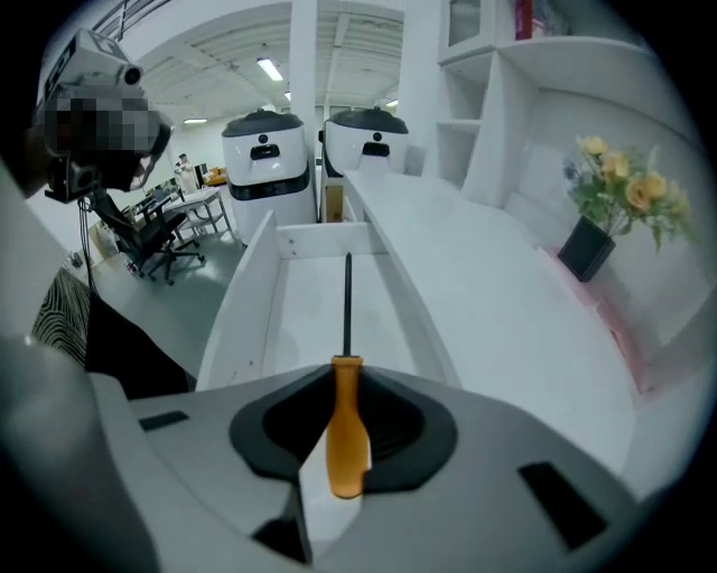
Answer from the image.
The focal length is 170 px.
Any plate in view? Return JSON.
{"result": false}
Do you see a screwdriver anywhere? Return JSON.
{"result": true}
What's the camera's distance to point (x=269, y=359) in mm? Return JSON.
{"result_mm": 240}
